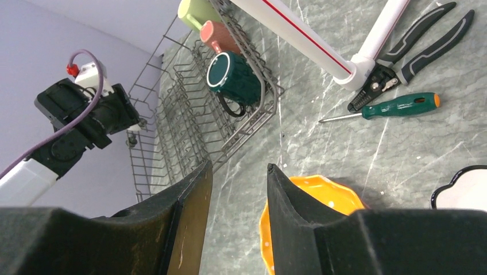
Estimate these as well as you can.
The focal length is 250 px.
[request] Pretend the robot grabs the patterned scalloped bowl located at x=333, y=195 and brings it to the dark teal mug. Does the gripper carry it left or right in the frame?
[reply] Left.
[request] Up or down in the image: which way must the dark teal mug move to reach the patterned scalloped bowl located at x=333, y=195?
[reply] Down.
